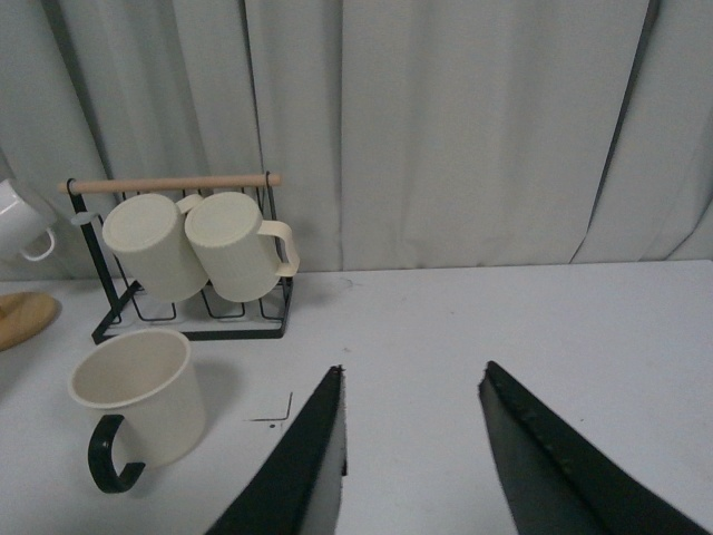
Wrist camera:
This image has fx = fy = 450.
To grasp the cup at 139,407, the jaws have to slide left.
The depth of the cup at 139,407 is thirty-three centimetres.
